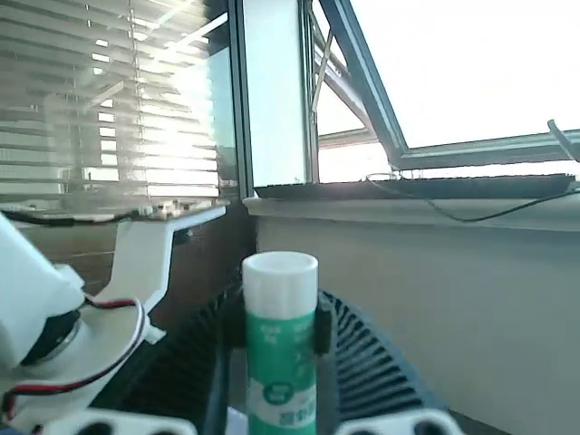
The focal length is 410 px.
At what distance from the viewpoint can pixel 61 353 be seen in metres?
0.152

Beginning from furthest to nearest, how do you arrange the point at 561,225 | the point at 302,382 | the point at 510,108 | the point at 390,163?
the point at 390,163 → the point at 510,108 → the point at 561,225 → the point at 302,382

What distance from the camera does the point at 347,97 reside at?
1174 millimetres

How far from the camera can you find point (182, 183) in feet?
2.480

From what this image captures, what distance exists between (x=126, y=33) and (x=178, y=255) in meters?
0.390

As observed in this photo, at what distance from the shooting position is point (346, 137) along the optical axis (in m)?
1.252

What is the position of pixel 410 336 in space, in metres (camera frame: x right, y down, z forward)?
(0.150, 0.163, 0.561)

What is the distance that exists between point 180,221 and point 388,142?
94.9 centimetres

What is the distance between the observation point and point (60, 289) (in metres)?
0.141

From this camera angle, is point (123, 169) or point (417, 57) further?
point (417, 57)

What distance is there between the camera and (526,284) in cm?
44.5

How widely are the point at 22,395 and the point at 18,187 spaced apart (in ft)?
1.832

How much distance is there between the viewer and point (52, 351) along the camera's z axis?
0.489 ft

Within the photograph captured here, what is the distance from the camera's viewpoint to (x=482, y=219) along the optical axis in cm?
44.3

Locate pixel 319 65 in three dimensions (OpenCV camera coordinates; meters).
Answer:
(0.043, -0.360, 0.967)

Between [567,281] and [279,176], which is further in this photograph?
[279,176]

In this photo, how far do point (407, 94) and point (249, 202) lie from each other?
517 mm

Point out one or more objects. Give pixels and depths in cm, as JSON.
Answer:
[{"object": "glue stick", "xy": [278, 341], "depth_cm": 11.4}]
